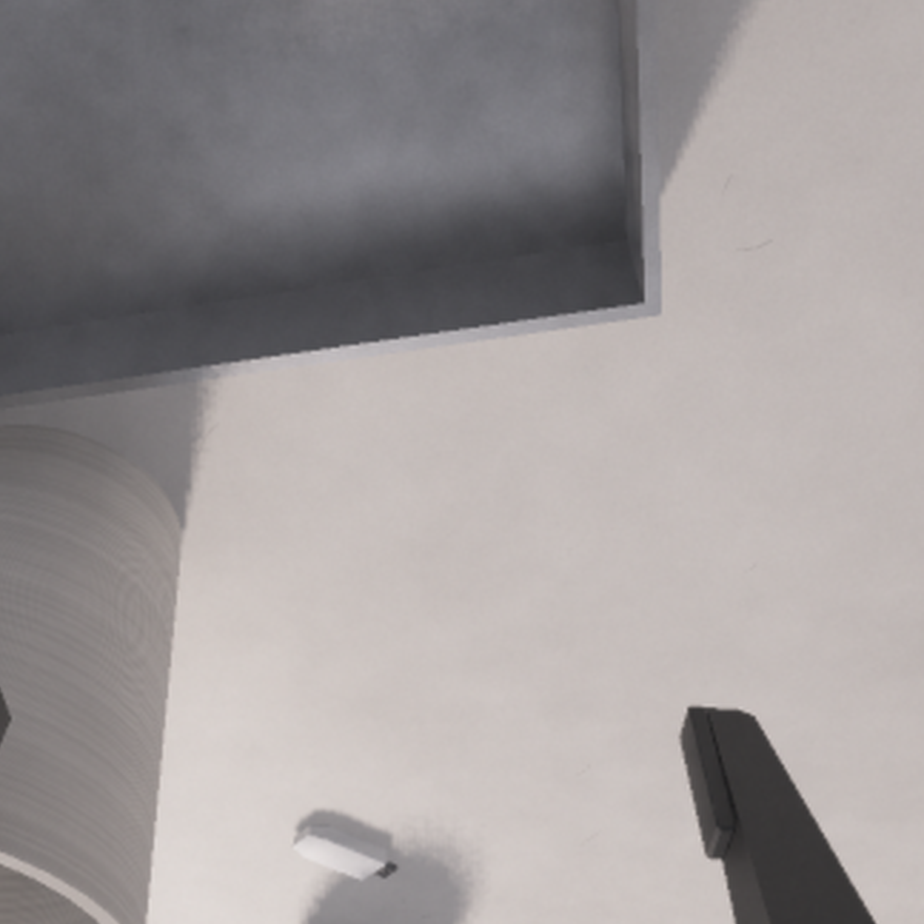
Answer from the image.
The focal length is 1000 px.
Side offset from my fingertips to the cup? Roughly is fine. Centering the tool tip on the cup calls for a sideways translation of 46 millimeters left.
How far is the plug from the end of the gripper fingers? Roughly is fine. From the end effector fingertips to the plug it is 214 millimeters.
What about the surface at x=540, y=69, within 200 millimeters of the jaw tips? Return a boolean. true
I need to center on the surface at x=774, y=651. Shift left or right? To grasp the surface at x=774, y=651, the jaws have to slide right.
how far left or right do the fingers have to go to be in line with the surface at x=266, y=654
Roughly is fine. The off-center distance of the surface at x=266, y=654 from the gripper centerline is 34 millimeters left.
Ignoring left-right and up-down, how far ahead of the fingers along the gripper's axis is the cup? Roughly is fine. The forward offset of the cup from the gripper's fingertips along the gripper's axis is 9 millimeters.
